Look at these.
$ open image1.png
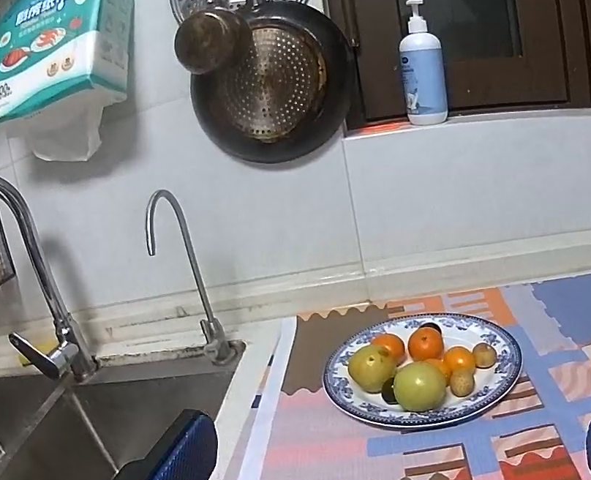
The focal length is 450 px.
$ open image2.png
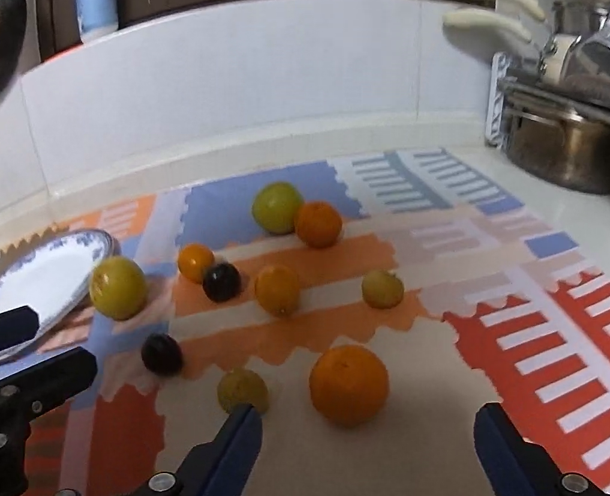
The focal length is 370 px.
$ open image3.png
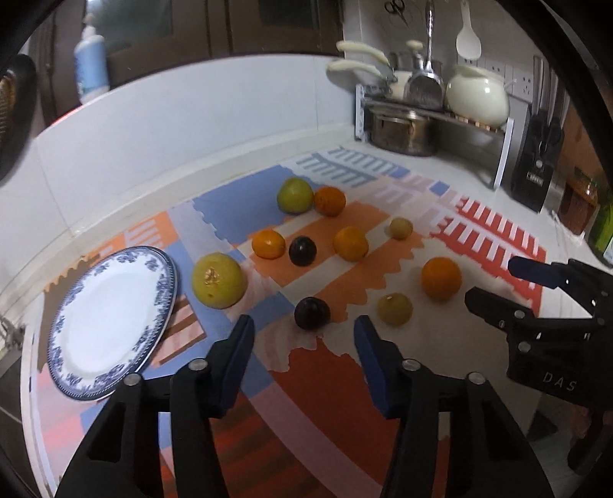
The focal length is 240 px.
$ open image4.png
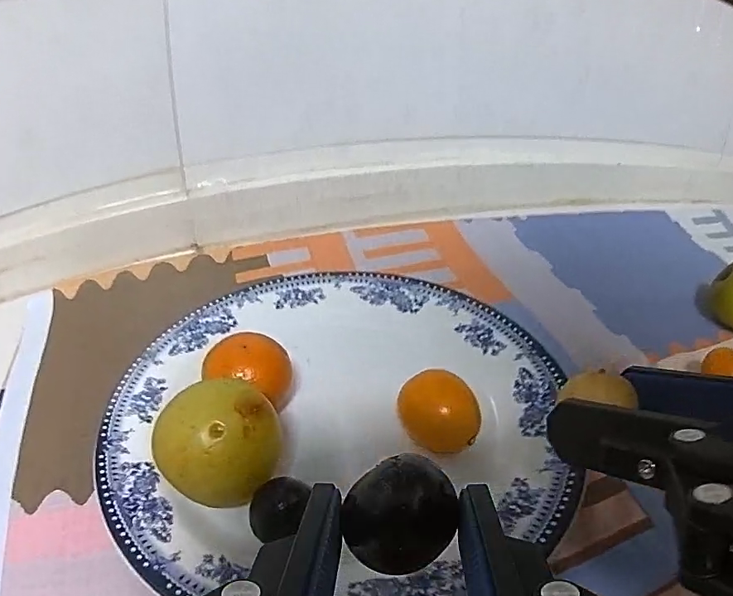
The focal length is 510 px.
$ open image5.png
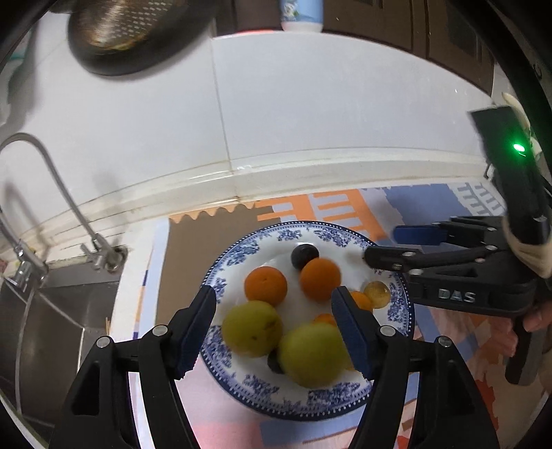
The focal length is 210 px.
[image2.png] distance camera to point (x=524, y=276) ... 26 cm
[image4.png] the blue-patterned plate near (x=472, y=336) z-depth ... 26 cm
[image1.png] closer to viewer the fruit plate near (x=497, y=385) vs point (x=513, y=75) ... The fruit plate near (x=497, y=385)
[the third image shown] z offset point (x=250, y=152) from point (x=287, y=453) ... 32 cm
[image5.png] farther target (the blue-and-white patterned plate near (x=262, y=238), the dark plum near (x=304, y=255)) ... The blue-and-white patterned plate
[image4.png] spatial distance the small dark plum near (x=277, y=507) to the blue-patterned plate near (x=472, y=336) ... 14 cm
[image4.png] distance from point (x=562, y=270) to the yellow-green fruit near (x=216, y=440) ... 27 cm
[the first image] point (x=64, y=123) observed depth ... 59 cm
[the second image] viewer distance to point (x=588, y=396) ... 16 cm
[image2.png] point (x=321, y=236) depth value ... 31 cm
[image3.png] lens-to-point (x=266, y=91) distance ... 38 cm
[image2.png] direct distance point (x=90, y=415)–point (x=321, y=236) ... 22 cm
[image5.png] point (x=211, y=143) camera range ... 27 cm
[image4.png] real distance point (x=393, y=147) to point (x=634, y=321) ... 22 cm
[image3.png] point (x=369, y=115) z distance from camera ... 51 cm
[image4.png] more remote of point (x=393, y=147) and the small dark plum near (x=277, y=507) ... Point (x=393, y=147)
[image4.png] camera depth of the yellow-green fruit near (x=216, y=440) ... 16 cm
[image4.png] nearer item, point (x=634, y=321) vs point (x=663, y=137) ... Point (x=634, y=321)
